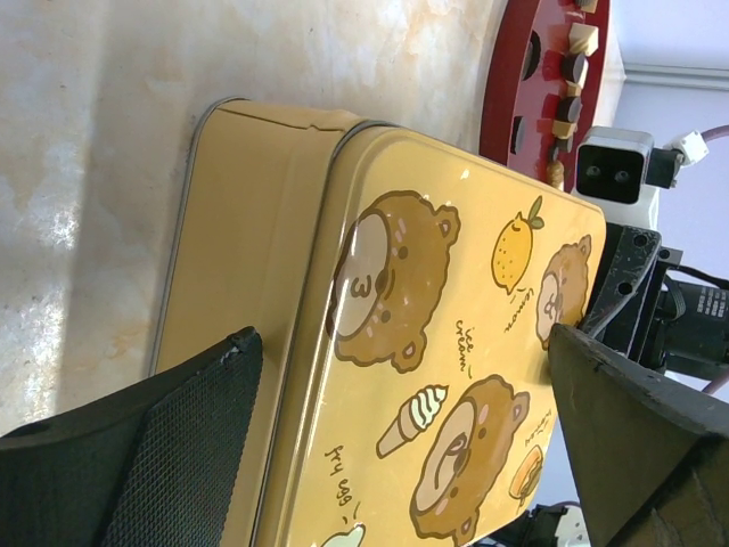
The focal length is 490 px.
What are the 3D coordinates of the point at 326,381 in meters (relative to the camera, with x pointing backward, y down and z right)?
(-0.152, 0.033, -0.011)

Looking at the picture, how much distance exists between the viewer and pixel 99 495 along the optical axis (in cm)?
7.3

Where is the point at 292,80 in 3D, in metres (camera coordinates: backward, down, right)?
(-0.203, -0.079, -0.029)

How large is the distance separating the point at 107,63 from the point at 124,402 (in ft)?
0.337

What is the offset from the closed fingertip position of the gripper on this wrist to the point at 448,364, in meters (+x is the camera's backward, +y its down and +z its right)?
(-0.046, 0.017, 0.021)

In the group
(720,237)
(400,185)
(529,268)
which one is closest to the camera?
(400,185)

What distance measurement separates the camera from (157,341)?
185 mm

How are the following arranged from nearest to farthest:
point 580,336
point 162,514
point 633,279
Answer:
point 162,514, point 580,336, point 633,279

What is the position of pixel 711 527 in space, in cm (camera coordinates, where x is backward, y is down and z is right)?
(-6.6, 3.7, 5.0)

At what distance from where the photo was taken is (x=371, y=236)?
148mm

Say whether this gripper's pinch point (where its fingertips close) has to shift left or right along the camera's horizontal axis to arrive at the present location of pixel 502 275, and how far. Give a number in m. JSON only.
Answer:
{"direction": "right", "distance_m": 0.046}

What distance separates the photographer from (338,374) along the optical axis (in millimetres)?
155

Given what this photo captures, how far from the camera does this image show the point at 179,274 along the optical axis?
17.7 cm

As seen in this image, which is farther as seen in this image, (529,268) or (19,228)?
(529,268)

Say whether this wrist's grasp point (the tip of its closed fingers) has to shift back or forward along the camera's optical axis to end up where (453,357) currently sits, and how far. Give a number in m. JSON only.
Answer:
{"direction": "forward", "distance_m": 0.048}

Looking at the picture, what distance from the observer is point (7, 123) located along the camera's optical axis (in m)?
0.130

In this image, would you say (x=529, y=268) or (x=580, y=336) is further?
(x=529, y=268)

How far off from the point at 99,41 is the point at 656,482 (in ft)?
0.562

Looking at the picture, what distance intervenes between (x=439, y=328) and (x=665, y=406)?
106 mm

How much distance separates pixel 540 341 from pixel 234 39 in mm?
194

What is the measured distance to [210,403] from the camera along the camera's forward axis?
11.2cm

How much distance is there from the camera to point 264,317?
0.510 feet

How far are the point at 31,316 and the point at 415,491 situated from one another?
15.1cm

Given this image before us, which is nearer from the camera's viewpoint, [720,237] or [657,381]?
[657,381]

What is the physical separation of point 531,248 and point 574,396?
4.09 inches

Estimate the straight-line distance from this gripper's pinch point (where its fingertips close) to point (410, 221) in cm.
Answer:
3.7

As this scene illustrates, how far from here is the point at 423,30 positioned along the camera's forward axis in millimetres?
271
